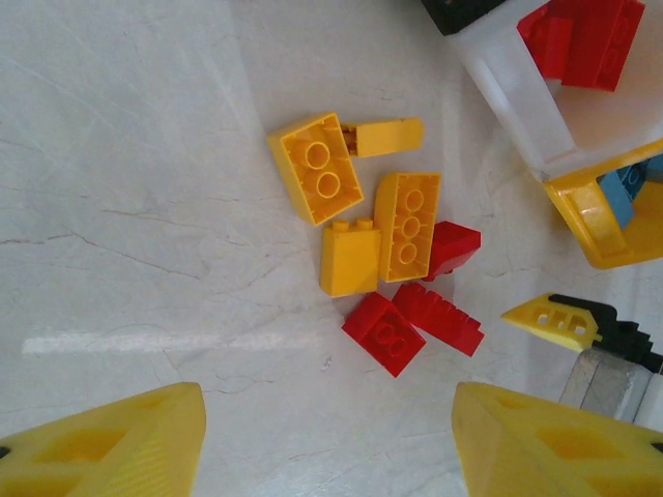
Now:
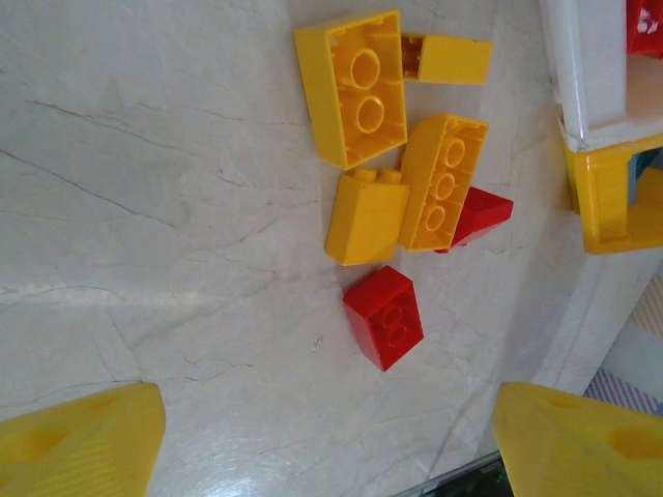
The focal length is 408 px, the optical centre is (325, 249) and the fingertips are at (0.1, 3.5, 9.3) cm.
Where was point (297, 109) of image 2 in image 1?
[279, 186]
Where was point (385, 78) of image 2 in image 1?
[337, 157]
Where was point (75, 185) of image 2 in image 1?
[130, 258]
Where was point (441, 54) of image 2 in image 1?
[373, 136]
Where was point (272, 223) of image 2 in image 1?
[272, 269]
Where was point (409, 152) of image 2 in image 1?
[378, 204]
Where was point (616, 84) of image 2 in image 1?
[556, 124]
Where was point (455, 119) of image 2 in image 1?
[406, 175]
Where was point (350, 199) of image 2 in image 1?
[330, 246]
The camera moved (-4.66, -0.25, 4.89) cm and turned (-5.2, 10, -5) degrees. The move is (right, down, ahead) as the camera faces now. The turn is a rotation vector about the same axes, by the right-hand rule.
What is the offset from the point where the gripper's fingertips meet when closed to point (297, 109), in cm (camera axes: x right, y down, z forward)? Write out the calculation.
Same point in image 1: (279, 186)
Lens distortion: small
Corrected for the turn = (279, 186) rotated by (5.2, -10, 5) degrees = (211, 137)
Parallax in x = 211 - 297 = -86 px
Pixels from centre = 211 - 325 = -114 px
Depth = (focal length * move right - pixels from centre * move ahead) / parallax = (408 * (-4.66) - (-114) * 4.89) / (-86) = (-1901.28 - (-557.46)) / (-86) = -1343.82 / (-86) = 15.6 cm
Right of the camera = (x - centre x) * depth / focal length = (297 - 325) * 15.6 / 408 = -1.1 cm
Down from the camera = (y - centre y) * depth / focal length = (109 - 249) * 15.6 / 408 = -5.4 cm
From the fingertips = (right, down, depth) - fingertips = (-1.1, -5.4, 15.6) - (0.1, 3.5, 9.3) = (-1.2, -8.9, 6.3) cm
Between the fingers? no
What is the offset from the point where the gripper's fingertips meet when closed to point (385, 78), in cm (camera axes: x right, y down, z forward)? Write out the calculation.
Same point in image 1: (337, 157)
Lens distortion: small
Corrected for the turn = (337, 157) rotated by (5.2, -10, 5) degrees = (275, 114)
Parallax in x = 275 - 385 = -110 px
Pixels from centre = 275 - 325 = -50 px
Depth = (focal length * move right - pixels from centre * move ahead) / parallax = (408 * (-4.66) - (-50) * 4.89) / (-110) = (-1901.28 - (-244.5)) / (-110) = -1656.78 / (-110) = 15.1 cm
Right of the camera = (x - centre x) * depth / focal length = (385 - 325) * 15.1 / 408 = 2.2 cm
Down from the camera = (y - centre y) * depth / focal length = (78 - 249) * 15.1 / 408 = -6.3 cm
From the fingertips = (right, down, depth) - fingertips = (2.2, -6.3, 15.1) - (0.1, 3.5, 9.3) = (2.1, -9.8, 5.8) cm
Between the fingers? no
